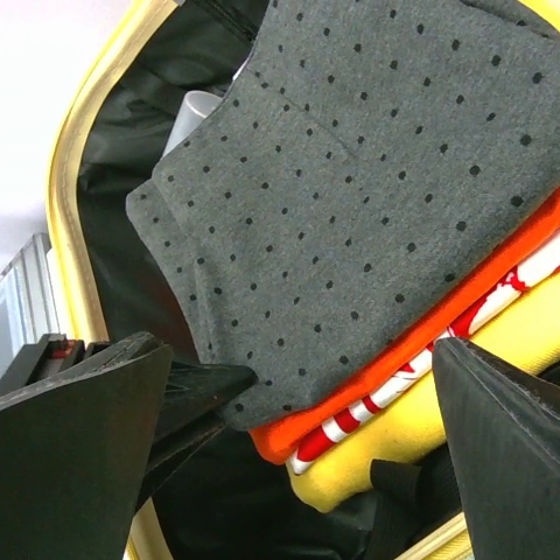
Query: Gust hitting the grey dotted cloth at (413,113) on its outward-facing side: would it move left or right in the photo?
Result: left
Query: Suppose the grey dotted cloth at (413,113) gets bumped rightward in the photo. Does that move it toward the centre?
Result: no
